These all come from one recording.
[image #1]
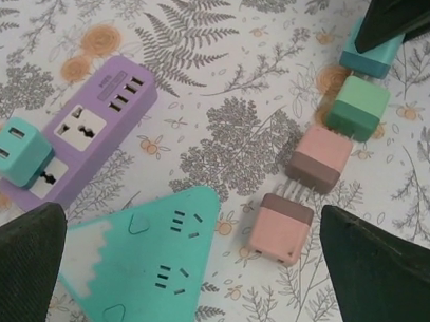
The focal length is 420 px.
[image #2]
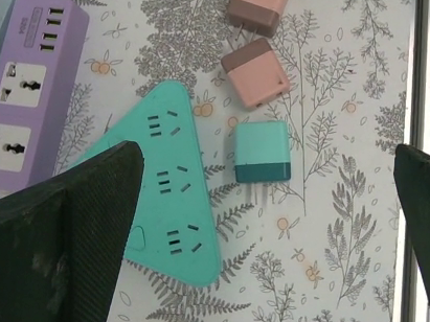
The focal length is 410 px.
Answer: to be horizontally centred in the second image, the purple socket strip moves right.
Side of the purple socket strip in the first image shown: left.
